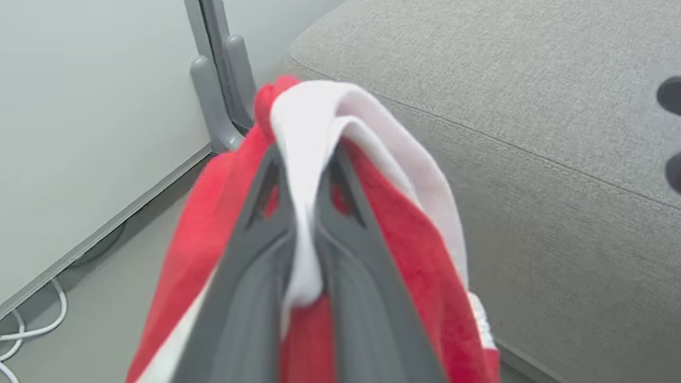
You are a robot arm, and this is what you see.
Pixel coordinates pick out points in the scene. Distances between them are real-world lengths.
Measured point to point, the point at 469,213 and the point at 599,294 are eleven centimetres apart.
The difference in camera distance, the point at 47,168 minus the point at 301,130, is fifty-two centimetres.
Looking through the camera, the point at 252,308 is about seven centimetres away.
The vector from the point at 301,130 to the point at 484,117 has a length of thirty-five centimetres.
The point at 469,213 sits forty-three centimetres from the camera.
